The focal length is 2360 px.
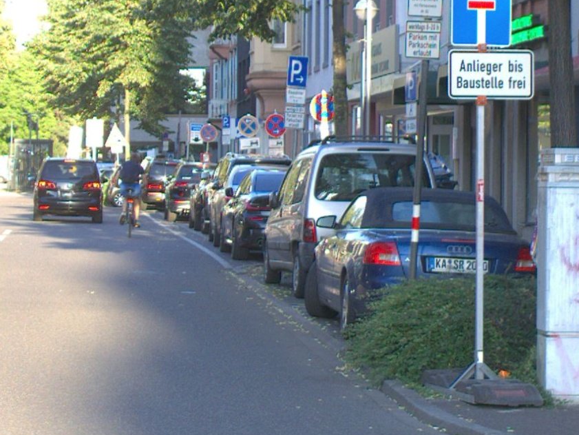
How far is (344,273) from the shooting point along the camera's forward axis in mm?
23354

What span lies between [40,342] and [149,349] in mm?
944

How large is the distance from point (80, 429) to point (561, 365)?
3.78 meters

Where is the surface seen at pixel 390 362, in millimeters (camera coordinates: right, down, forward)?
(756, 1076, 17624)

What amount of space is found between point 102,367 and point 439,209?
526cm

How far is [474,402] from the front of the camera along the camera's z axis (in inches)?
591

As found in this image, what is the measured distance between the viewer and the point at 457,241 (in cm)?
2035

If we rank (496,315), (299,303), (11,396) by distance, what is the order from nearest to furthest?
(11,396) → (496,315) → (299,303)

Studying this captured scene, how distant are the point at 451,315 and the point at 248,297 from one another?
8.52 metres

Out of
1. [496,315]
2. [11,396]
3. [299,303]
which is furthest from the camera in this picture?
[299,303]

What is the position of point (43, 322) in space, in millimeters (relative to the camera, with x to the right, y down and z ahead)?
(-2232, 944, 21296)

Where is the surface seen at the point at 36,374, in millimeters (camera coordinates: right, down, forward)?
(-1757, 1087, 16390)

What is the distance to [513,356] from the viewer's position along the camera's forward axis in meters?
16.3

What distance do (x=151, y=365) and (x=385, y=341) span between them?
1925mm

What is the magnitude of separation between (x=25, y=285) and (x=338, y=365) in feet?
30.5

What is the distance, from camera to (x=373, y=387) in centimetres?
1625

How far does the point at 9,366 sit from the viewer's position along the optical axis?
55.5 feet

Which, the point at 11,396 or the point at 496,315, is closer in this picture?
the point at 11,396

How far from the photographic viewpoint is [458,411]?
14739mm

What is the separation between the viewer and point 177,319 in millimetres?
21907

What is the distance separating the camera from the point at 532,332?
55.0ft
